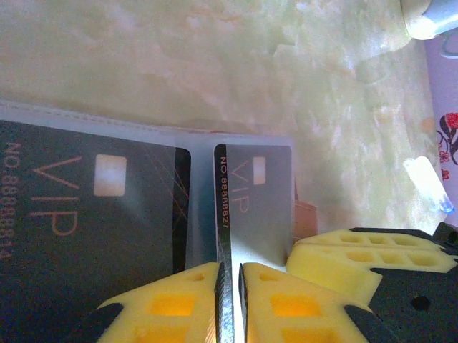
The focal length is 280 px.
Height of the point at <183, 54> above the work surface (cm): 0.0
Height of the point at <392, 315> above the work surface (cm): 5.3
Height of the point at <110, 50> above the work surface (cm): 0.0
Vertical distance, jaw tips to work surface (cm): 1.9
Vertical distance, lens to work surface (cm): 8.9
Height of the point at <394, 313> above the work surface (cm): 5.4
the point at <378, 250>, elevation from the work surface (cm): 4.4
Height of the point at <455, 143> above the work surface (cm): 1.7
